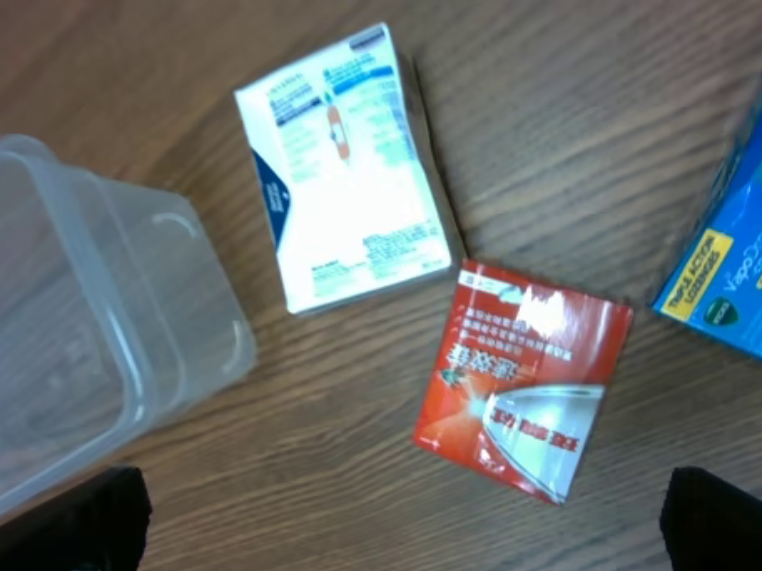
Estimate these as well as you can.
Question: lateral offset of the red packet seen at (533, 336) from the gripper fingers (inches)? Use signs: + is left.
Answer: -2.2

Question: Determine the axial distance between the fingertips and the red packet seen at (533, 336). (Unit: inches)
Answer: 4.9

